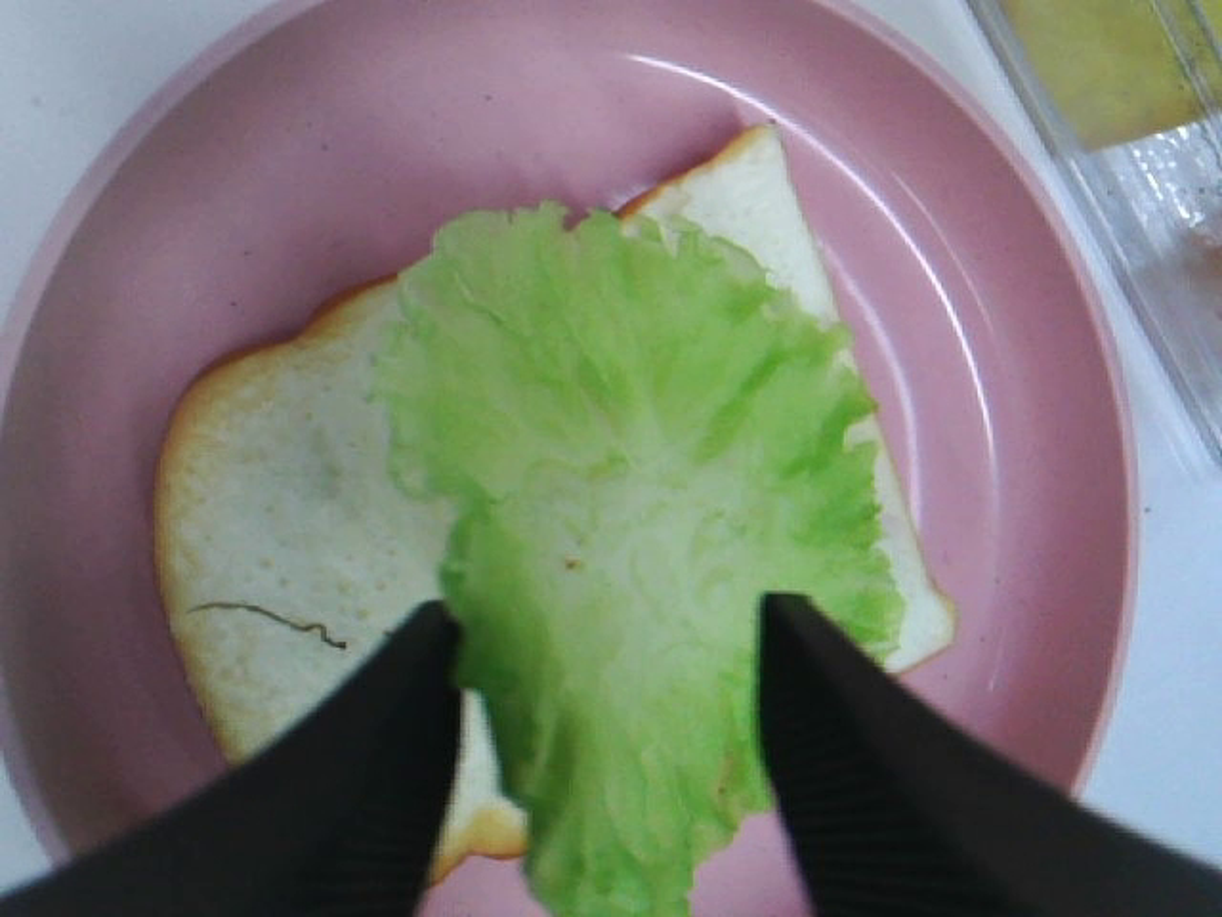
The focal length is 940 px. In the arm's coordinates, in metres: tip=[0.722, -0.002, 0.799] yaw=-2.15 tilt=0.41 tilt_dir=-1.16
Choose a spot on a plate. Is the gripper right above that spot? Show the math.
Plate: at (298, 163)
Spot straight below the gripper: (525, 571)
Gap right in the image ≈ -0.042 m
Gap up in the image ≈ 0.075 m
Image right, in the arm's axes = (cos(yaw), sin(yaw)) = (cos(-2.15), sin(-2.15)) = (-0.547, -0.837)
Image up, in the arm's axes = (-sin(yaw), cos(yaw)) = (0.837, -0.547)
Move = gap right · image right + gap up · image up = -0.042 · (-0.547, -0.837) + 0.075 · (0.837, -0.547) = (0.086, -0.006) m
New position = tip + move = (0.722, -0.002) + (0.086, -0.006) = (0.808, -0.008) m
Distance to move = √(0.086² + (-0.006)²) = 0.086 m
Lined up (within 0.02 m)? 0.086 ≥ 0.02, so no
